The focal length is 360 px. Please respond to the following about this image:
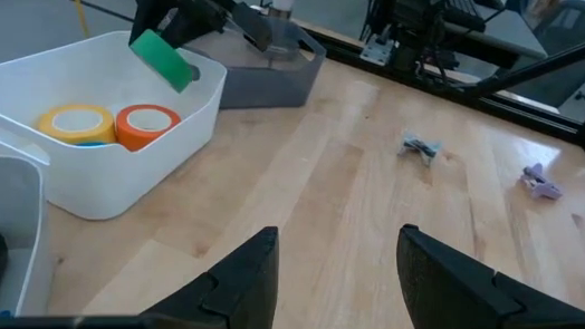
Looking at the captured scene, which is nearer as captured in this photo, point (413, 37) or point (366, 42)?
point (413, 37)

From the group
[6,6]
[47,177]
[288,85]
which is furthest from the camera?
[6,6]

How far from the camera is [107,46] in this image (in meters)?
0.389

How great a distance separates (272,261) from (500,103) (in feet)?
2.345

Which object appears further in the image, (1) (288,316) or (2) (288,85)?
(2) (288,85)

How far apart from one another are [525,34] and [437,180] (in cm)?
82.7

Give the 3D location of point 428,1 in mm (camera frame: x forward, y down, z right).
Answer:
(606, -274, 228)

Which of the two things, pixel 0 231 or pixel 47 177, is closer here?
pixel 0 231

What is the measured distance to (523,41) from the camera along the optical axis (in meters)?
0.922

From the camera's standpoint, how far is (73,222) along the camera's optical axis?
0.946 ft

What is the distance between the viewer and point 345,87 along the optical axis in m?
0.609

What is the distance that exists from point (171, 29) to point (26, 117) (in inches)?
6.05

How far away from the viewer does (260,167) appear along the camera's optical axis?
393mm

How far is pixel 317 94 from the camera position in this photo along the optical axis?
567 millimetres

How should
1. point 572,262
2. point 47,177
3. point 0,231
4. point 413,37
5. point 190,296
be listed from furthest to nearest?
1. point 413,37
2. point 572,262
3. point 47,177
4. point 0,231
5. point 190,296

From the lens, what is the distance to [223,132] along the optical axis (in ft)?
1.419

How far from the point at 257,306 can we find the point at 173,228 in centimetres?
24.6

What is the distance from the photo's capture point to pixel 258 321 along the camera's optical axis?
0.256 feet

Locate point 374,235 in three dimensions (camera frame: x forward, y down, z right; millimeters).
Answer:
(346, 69, 79)

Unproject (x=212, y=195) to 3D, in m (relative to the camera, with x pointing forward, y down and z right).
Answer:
(0.344, 0.030, -0.076)

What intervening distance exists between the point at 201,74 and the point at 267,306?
344 millimetres

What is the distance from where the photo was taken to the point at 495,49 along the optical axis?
35.43 inches

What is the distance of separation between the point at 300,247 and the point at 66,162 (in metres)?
0.192
